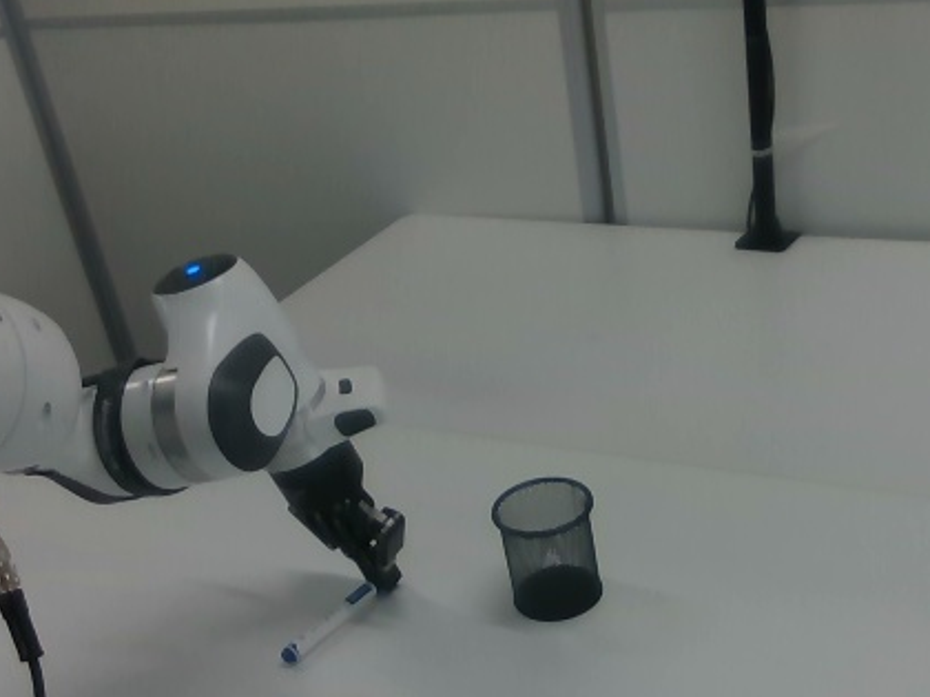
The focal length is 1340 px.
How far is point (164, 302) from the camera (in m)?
1.02
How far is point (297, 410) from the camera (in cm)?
109.2
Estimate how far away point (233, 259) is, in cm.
104.3
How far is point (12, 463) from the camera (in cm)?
78.9
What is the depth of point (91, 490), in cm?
102.7
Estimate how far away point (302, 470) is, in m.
1.14
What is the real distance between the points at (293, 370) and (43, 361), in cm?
32.1
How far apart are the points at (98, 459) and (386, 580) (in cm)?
32.2
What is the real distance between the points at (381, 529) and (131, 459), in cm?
24.0
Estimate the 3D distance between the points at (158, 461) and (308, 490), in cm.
16.9
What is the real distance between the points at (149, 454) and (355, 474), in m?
0.21
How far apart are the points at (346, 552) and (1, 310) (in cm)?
51.4
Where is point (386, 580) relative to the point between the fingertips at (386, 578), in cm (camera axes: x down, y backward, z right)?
0.1, 2.1, 0.3
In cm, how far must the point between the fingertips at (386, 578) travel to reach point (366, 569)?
2.2
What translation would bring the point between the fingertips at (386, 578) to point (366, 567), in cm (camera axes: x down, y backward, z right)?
-1.1, 1.0, -1.7
